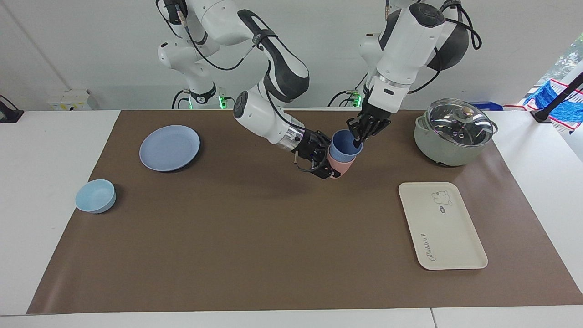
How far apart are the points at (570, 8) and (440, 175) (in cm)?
145.1
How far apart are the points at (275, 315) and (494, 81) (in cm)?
212.9
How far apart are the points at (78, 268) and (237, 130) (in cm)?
70.3
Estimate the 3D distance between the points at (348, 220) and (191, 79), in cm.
87.7
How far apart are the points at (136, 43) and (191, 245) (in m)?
1.339
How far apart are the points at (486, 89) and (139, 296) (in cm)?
238.9
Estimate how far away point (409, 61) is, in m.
0.538
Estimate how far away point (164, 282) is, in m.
0.821
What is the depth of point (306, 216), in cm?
94.6
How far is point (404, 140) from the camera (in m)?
1.148
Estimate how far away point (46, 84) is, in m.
1.810
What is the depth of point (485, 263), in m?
0.859
